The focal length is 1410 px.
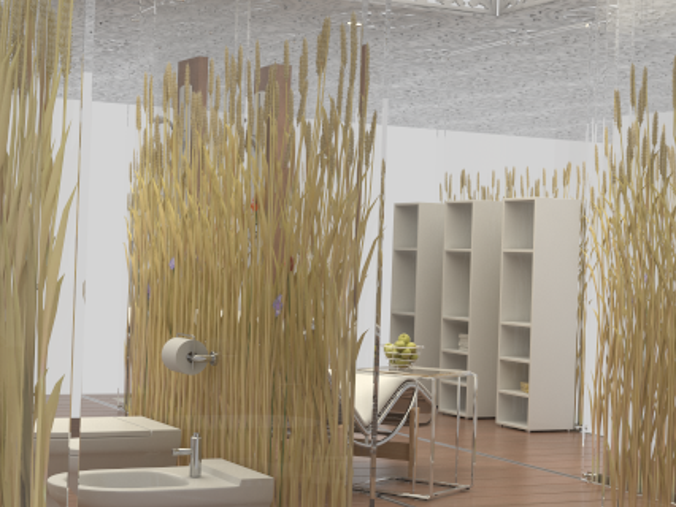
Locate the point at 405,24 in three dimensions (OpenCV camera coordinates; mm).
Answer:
(494, -1690, 10391)

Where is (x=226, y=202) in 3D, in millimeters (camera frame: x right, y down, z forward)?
(-364, -167, 4552)

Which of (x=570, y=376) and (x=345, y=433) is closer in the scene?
(x=345, y=433)

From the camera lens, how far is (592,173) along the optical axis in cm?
690

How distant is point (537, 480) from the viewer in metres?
6.86

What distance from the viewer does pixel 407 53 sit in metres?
11.8

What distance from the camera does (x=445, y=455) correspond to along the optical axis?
25.1ft

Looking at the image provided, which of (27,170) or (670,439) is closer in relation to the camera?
(27,170)

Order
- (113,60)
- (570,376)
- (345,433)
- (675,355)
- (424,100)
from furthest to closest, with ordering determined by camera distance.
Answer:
(424,100) → (113,60) → (570,376) → (675,355) → (345,433)

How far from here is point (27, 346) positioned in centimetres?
201

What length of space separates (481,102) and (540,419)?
2.44 m

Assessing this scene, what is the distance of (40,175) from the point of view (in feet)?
6.61

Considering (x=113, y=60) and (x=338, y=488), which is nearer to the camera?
(x=338, y=488)

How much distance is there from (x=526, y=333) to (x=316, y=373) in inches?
214

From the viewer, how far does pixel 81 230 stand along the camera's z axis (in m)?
2.05

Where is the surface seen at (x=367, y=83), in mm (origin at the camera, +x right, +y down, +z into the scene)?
(79, -463, 3821)

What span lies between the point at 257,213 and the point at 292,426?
2.27ft

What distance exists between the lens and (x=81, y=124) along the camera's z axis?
2043mm

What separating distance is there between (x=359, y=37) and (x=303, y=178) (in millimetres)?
480

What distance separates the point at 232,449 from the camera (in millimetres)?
4445

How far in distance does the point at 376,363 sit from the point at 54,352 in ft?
5.81

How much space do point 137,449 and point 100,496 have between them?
2.67ft

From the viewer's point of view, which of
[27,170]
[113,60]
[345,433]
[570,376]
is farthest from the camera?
[113,60]
